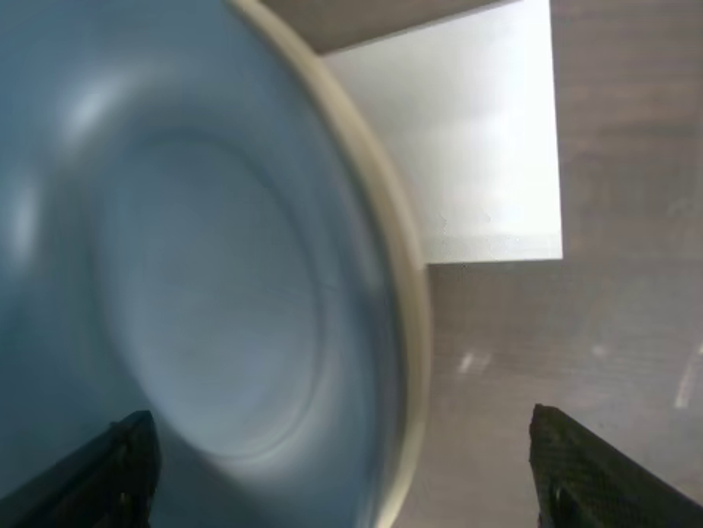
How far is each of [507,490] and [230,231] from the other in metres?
0.131

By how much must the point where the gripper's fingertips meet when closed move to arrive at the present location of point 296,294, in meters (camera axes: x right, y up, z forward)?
(-0.015, 0.024, 0.067)

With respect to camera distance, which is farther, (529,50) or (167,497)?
(167,497)

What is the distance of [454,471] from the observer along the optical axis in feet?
0.554

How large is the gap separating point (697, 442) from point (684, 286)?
4.4 centimetres

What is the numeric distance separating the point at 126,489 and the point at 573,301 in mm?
124

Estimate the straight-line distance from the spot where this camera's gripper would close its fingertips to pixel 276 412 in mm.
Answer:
85

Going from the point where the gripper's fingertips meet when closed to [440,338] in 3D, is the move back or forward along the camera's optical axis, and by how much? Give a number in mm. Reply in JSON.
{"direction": "forward", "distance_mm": 67}

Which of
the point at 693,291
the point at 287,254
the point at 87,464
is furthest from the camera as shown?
the point at 287,254

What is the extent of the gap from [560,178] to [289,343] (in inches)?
3.98

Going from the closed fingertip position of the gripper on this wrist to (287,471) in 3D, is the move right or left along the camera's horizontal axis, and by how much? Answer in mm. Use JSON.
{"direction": "left", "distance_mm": 20}

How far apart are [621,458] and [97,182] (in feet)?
0.649

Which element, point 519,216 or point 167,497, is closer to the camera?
point 519,216

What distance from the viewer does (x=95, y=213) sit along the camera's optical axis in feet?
0.638

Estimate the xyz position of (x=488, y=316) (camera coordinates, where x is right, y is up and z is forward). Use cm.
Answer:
(4.4, -1.7, 15.4)

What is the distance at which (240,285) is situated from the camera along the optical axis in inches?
6.79

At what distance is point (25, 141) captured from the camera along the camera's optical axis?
18.2 centimetres

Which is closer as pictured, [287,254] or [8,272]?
[287,254]

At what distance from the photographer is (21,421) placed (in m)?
0.191

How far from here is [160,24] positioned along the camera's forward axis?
158mm

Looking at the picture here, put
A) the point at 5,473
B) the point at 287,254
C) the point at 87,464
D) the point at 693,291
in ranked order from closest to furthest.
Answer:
the point at 87,464 → the point at 693,291 → the point at 287,254 → the point at 5,473

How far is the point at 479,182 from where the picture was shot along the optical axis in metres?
0.147

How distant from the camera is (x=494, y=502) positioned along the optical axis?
0.165m

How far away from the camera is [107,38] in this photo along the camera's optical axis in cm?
16.4

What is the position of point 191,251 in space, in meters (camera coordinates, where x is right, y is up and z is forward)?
(-0.062, 0.005, 0.180)

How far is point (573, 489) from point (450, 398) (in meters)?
0.091

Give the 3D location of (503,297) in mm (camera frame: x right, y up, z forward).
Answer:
(47, -10, 151)
